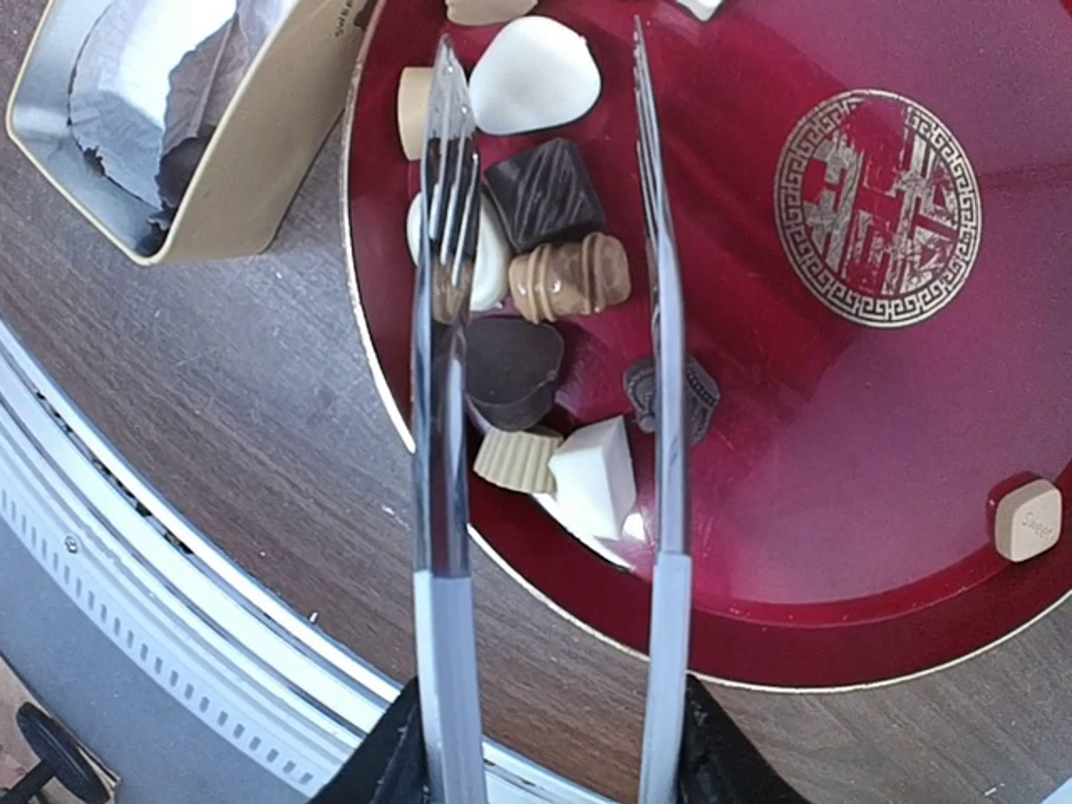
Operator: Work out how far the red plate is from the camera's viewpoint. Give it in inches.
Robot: 5.3 inches
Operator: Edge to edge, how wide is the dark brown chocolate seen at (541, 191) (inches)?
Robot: 1.0 inches
